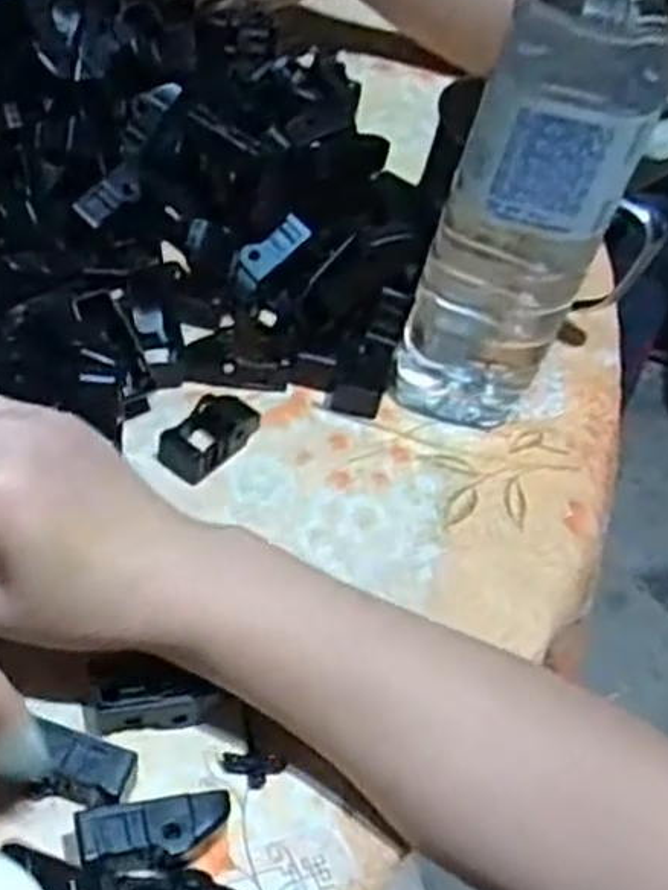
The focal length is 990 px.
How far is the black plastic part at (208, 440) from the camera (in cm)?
42.4
